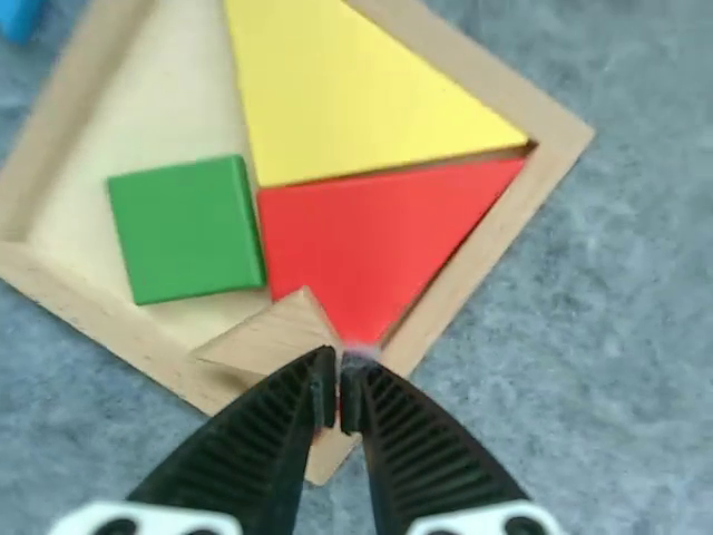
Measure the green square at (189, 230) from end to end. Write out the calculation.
True span ≈ 3.6 cm
Endpoints: (120, 242), (254, 219)
Span in pixels = √((254 − 120)² + (242 − 219)²) = 136 px
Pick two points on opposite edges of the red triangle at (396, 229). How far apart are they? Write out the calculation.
True span ≈ 3.5 cm
Endpoints: (389, 173), (407, 307)
Span in pixels = √((407 − 389)² + (307 − 173)²) = 135 px
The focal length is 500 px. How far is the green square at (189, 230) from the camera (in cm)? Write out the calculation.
Distance from the camera = focal length × true span ÷ span in pixels = 500 × 3.6 ÷ 136 = 13.2 cm
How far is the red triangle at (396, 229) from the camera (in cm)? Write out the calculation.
Distance from the camera = focal length × true span ÷ span in pixels = 500 × 3.5 ÷ 135 = 13.0 cm
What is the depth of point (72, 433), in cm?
15.4
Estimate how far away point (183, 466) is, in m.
0.09
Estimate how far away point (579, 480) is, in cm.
14.5
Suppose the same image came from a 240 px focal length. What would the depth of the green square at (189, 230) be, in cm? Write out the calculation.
Distance from the camera = focal length × true span ÷ span in pixels = 240 × 3.6 ÷ 136 = 6.4 cm
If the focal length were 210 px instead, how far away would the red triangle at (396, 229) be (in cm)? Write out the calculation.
Distance from the camera = focal length × true span ÷ span in pixels = 210 × 3.5 ÷ 135 = 5.4 cm
